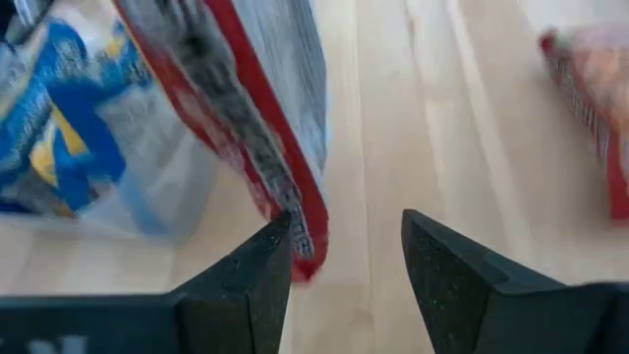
### gripper has to go left to reach the dark red Maruchan packet located at (232, 52)?
yep

### Estimate the distance from the camera to the dark red Maruchan packet located at (232, 52).
about 0.076 metres

